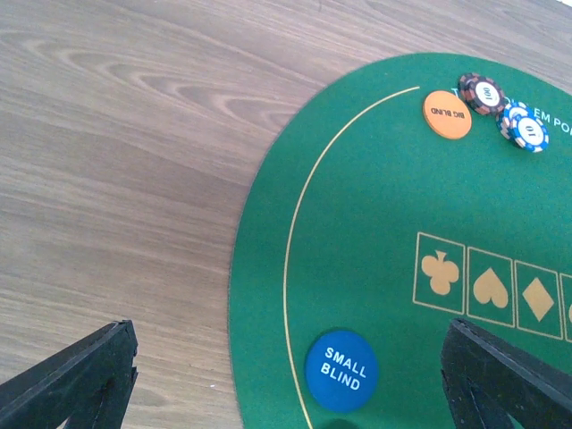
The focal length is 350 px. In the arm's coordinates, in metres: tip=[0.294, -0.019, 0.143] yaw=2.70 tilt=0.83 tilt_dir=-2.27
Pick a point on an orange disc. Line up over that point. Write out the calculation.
Orange disc: pixel (448, 115)
Spot straight below the gripper: (231, 346)
Error right in the image ≈ 0.187 m
Error up in the image ≈ 0.194 m
Image right, in the arm's axes = (cos(yaw), sin(yaw)) = (cos(2.70), sin(2.70)) = (-0.904, 0.427)
Image up, in the arm's axes = (-sin(yaw), cos(yaw)) = (-0.427, -0.904)
Move = error right · image right + error up · image up = 0.187 · (-0.904, 0.427) + 0.194 · (-0.427, -0.904) = (-0.252, -0.096) m
Goal = tip + move = (0.294, -0.019) + (-0.252, -0.096) = (0.042, -0.115) m
Length of the move = √((-0.252)² + (-0.096)²) = 0.270 m
Lined up to begin with (within 0.02 m)? 0.270 ≥ 0.02, so no
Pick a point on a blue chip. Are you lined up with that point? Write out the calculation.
Blue chip: pixel (342, 371)
Spot straight below the gripper: (231, 346)
Error right in the image ≈ 0.070 m
Error up in the image ≈ -0.015 m
Image right, in the arm's axes = (cos(yaw), sin(yaw)) = (cos(2.70), sin(2.70)) = (-0.904, 0.427)
Image up, in the arm's axes = (-sin(yaw), cos(yaw)) = (-0.427, -0.904)
Move = error right · image right + error up · image up = 0.070 · (-0.904, 0.427) + (-0.015) · (-0.427, -0.904) = (-0.057, 0.043) m
Goal = tip + move = (0.294, -0.019) + (-0.057, 0.043) = (0.237, 0.024) m
Length of the move = √((-0.057)² + 0.043²) = 0.071 m
Lined up (within 0.02 m)? 0.071 ≥ 0.02, so no
